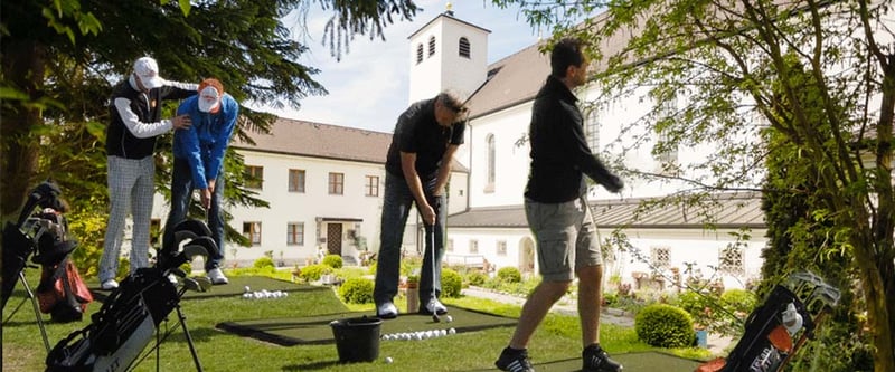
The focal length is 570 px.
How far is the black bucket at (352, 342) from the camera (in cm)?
265.8
